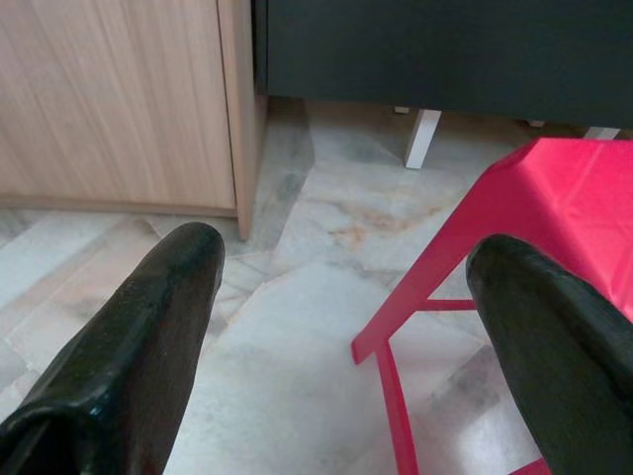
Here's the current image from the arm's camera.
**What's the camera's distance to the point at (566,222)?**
Somewhere near 25.5 cm.

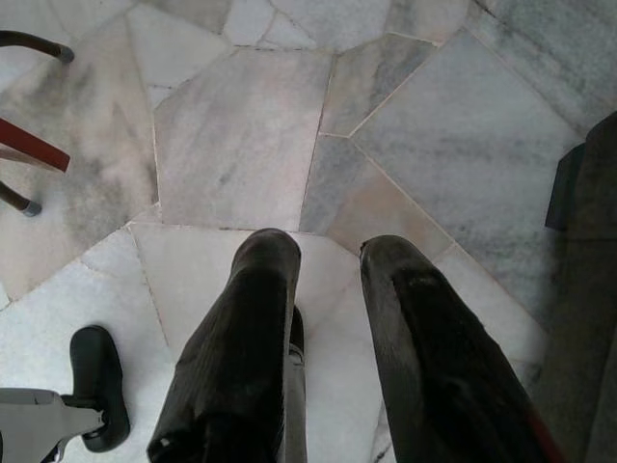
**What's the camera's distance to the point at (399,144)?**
Somewhere near 66.1 cm.

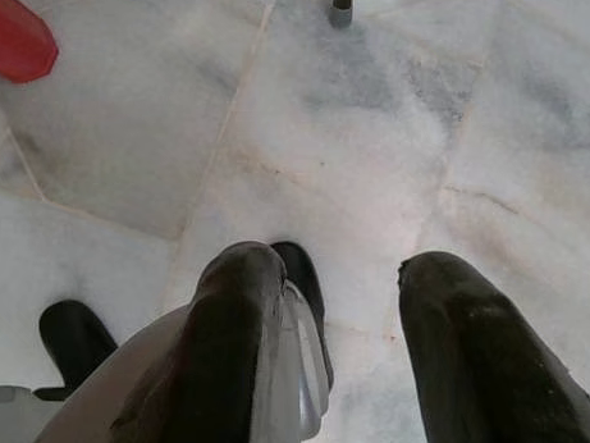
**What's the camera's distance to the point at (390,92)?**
Somewhere near 62.5 cm.

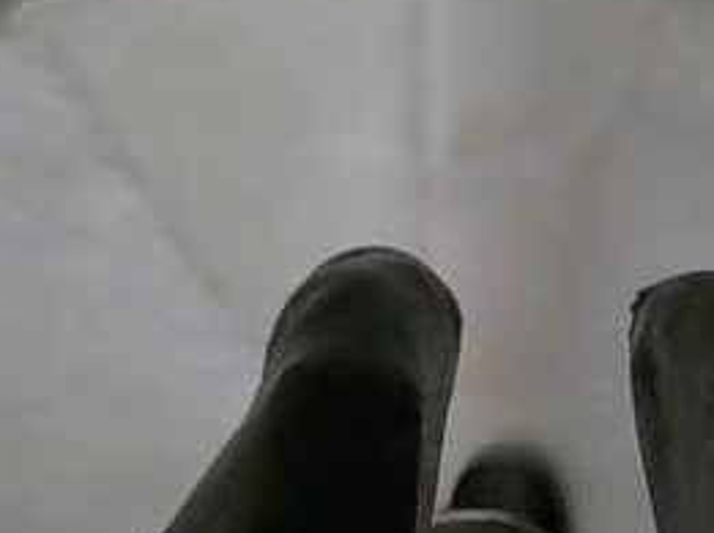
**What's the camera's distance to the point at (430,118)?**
Somewhere near 64.3 cm.

